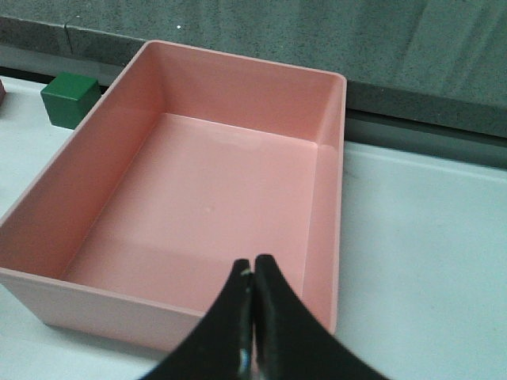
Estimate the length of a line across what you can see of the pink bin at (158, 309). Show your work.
Actual span ≈ 24.6 cm
Opposite edges: (26, 191), (341, 204)
Span in pixels = √((341 − 26)² + (204 − 191)²) = 315 px
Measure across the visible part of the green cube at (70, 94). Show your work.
Actual span ≈ 7.1 cm
Opposite edges: (49, 119), (87, 77)
Span in pixels = √((87 − 49)² + (119 − 77)²) = 57 px
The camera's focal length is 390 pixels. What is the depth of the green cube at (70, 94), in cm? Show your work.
Depth = focal length × actual span / span in pixels = 390 × 7.1 / 57 = 48.6 cm
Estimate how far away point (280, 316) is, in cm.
8.0
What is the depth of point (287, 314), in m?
0.08
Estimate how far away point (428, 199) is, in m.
0.48
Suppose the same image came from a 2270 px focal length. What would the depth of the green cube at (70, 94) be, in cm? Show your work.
Depth = focal length × actual span / span in pixels = 2270 × 7.1 / 57 = 282.8 cm
